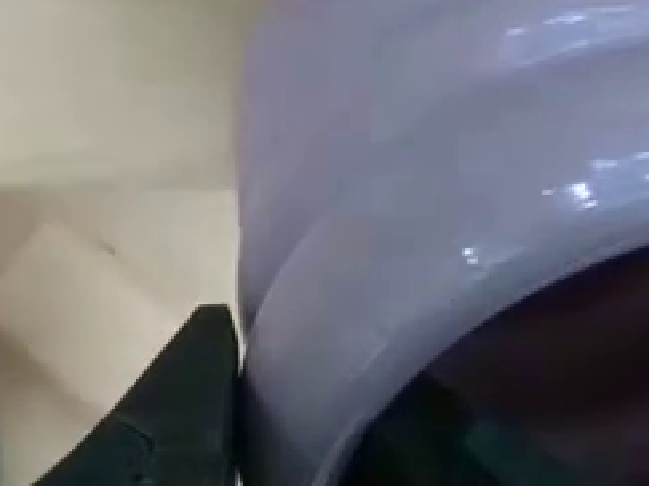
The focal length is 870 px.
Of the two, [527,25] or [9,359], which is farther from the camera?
[9,359]

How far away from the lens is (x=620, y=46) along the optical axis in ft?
0.299

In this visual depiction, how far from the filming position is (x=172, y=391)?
0.257ft

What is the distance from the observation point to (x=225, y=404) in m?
0.078

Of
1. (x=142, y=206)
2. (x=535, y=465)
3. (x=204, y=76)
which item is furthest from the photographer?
(x=142, y=206)

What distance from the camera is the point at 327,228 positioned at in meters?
0.088

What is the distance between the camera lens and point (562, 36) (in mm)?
94

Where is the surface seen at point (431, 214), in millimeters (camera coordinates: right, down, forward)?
(9, -3, 81)

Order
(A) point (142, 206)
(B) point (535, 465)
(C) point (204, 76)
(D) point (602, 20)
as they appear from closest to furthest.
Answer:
(B) point (535, 465)
(D) point (602, 20)
(C) point (204, 76)
(A) point (142, 206)

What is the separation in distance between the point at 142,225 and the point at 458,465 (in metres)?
0.209

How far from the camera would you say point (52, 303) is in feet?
0.894

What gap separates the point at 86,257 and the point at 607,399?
0.172 meters

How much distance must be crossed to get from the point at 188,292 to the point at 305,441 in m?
0.197

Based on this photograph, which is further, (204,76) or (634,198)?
(204,76)

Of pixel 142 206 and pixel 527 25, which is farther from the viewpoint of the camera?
pixel 142 206

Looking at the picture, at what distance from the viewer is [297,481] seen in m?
0.084

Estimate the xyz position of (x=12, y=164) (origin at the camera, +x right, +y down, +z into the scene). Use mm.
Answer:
(-81, -20, 214)

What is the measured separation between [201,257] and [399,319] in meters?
0.198

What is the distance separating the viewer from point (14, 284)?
0.269 meters

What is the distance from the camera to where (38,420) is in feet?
0.938

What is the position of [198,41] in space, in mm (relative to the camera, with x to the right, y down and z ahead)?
(-31, -50, 209)

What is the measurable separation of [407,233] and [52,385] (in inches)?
9.00
